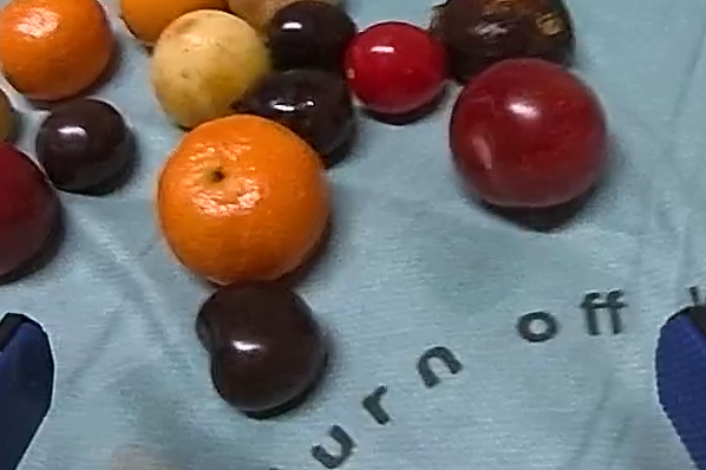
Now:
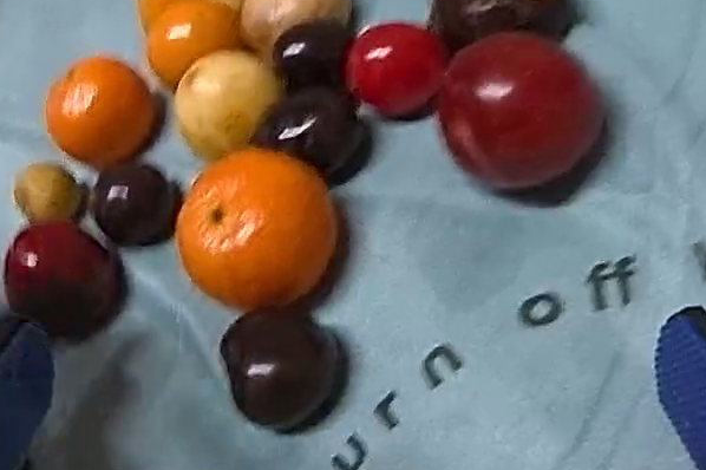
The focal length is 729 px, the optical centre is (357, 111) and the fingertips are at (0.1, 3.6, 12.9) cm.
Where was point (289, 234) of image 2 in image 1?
[290, 210]
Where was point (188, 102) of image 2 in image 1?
[175, 52]
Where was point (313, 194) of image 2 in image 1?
[313, 173]
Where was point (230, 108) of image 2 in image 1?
[221, 68]
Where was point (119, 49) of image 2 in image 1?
out of view
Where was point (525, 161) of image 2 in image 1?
[539, 183]
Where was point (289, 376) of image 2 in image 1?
[278, 357]
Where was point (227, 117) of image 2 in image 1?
[215, 77]
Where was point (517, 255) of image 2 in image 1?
[514, 271]
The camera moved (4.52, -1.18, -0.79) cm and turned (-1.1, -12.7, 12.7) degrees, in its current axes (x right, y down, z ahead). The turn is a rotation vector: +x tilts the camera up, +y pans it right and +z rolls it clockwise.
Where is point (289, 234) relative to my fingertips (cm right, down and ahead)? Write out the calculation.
Match in image 1: (290, 210)
Lens distortion: small
With the camera's turn undone = (290, 210) rotated by (1.1, 12.7, -12.7) degrees = (473, 191)
Parallax in x = 473 - 289 = 184 px
Pixels from centre = 473 - 357 = 116 px
Depth = (focal length · move right - pixels from centre · move ahead) / parallax = (729 · 4.52 - 116 · (-0.79)) / 184 = (3295.08 - (-91.64)) / 184 = 3386.72 / 184 = 18.4 cm
Right of the camera = (x - centre x) · depth / focal length = (289 - 357) · 18.4 / 729 = -1.7 cm
Down from the camera = (y - centre y) · depth / focal length = (234 - 111) · 18.4 / 729 = 3.1 cm
From the fingertips = (right, down, depth) - fingertips = (-1.7, 3.1, 18.4) - (0.1, 3.6, 12.9) = (-1.8, -0.5, 5.5) cm
Between the fingers? no
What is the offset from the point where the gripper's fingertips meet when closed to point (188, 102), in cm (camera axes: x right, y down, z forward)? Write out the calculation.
Match in image 1: (175, 52)
Lens distortion: small
With the camera's turn undone = (175, 52) rotated by (1.1, 12.7, -12.7) degrees = (329, 63)
Parallax in x = 329 - 188 = 141 px
Pixels from centre = 329 - 357 = -28 px
Depth = (focal length · move right - pixels from centre · move ahead) / parallax = (729 · 4.52 - (-28) · (-0.79)) / 141 = (3295.08 - 22.12) / 141 = 3272.96 / 141 = 23.2 cm
Right of the camera = (x - centre x) · depth / focal length = (188 - 357) · 23.2 / 729 = -5.4 cm
Down from the camera = (y - centre y) · depth / focal length = (102 - 111) · 23.2 / 729 = -0.3 cm
From the fingertips = (right, down, depth) - fingertips = (-5.4, -0.3, 23.2) - (0.1, 3.6, 12.9) = (-5.5, -3.9, 10.3) cm
Between the fingers? no
